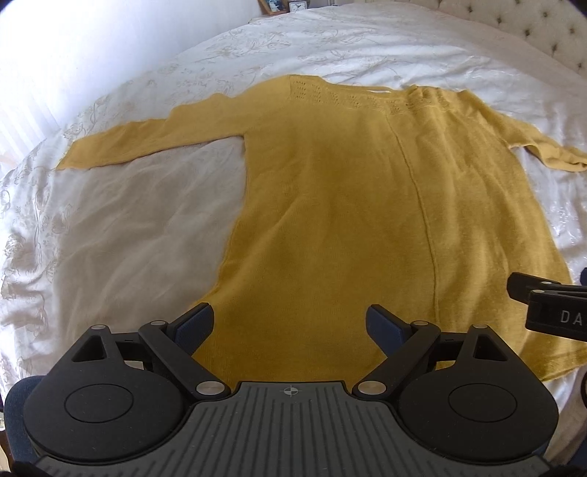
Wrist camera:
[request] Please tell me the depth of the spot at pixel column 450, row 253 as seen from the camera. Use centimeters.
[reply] 22.5
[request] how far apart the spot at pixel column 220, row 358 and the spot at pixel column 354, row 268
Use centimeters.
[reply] 13.2
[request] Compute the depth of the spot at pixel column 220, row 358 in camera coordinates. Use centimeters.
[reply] 19.5
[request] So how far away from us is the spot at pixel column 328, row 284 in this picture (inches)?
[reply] 8.7
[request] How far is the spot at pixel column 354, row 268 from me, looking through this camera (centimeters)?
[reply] 22.6
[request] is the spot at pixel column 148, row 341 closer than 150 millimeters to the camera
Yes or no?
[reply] yes
